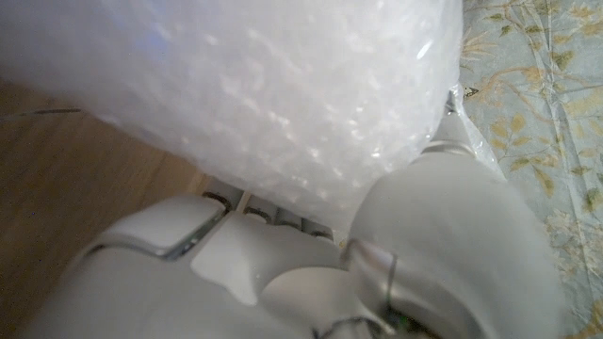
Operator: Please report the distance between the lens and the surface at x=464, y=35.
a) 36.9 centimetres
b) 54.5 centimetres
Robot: b)
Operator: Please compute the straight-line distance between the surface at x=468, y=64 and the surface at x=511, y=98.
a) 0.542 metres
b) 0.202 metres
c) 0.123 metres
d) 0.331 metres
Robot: c)
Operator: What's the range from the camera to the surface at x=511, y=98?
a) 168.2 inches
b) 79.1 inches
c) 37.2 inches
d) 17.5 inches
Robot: d)
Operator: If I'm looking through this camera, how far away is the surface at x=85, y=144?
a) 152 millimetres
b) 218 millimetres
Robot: a)
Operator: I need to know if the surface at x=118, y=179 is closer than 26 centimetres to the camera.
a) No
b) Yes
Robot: b)
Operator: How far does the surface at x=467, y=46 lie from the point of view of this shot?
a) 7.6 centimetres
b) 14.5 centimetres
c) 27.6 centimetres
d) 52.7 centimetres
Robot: d)
